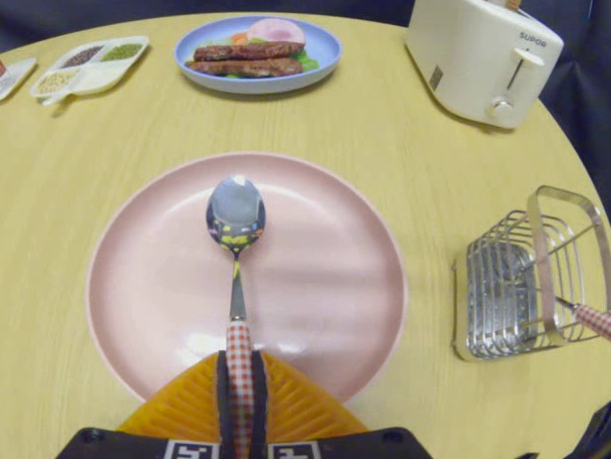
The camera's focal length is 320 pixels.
Compute the depth difference, point [257, 83] minus point [223, 269]. [millimeters] Answer: 72
Which of point [336, 386] or point [416, 229] is the shorter distance from the camera? Answer: point [336, 386]
Hey, which is nearer the camera, point [159, 24] or point [405, 209]? Answer: point [405, 209]
